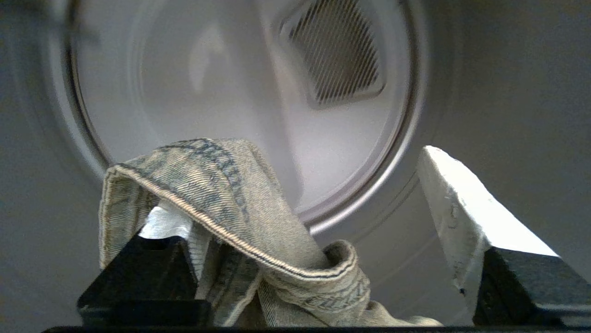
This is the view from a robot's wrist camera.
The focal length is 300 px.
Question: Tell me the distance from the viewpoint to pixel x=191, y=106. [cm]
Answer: Looks like 54.0 centimeters.

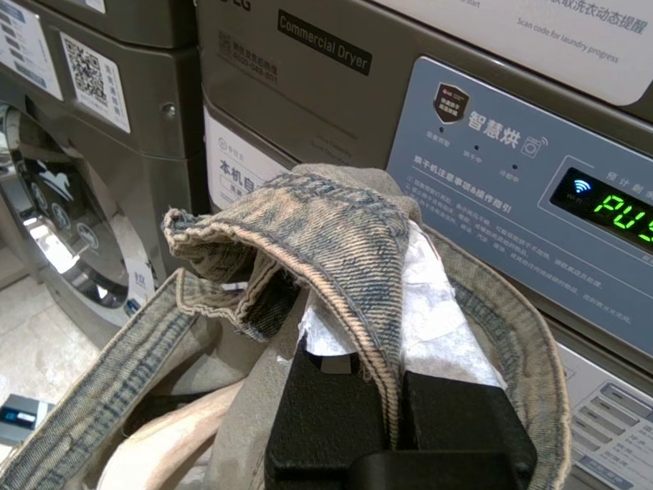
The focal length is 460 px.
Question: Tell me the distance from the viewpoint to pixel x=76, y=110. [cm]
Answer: Looks like 57.7 centimeters.

